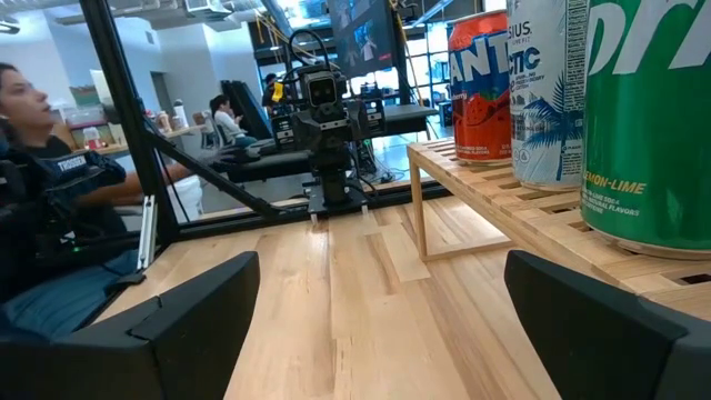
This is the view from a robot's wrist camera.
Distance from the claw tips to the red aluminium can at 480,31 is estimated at 24.5 centimeters.
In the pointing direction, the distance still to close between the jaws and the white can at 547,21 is 12.8 centimeters.
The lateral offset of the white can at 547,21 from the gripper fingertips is 9.9 centimeters to the right.
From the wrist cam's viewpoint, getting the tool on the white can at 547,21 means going up.
